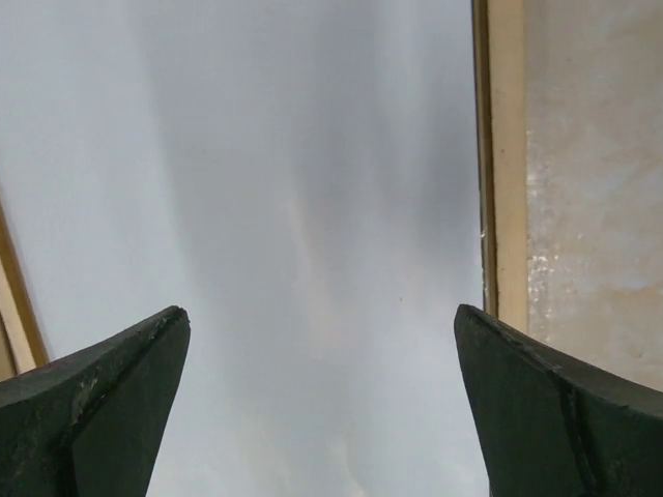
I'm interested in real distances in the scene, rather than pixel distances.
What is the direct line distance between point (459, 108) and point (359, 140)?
Just about 2.1 in.
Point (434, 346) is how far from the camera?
I'd say 10.3 in.
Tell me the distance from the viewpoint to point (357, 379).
Its depth is about 11.0 in.
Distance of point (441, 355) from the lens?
Somewhere near 10.4 in.
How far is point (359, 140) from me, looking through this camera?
I'd estimate 9.4 in.
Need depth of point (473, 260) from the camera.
The depth is 9.6 in.
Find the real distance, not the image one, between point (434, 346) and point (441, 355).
Approximately 0.3 in.
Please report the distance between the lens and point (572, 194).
The depth is 8.9 in.
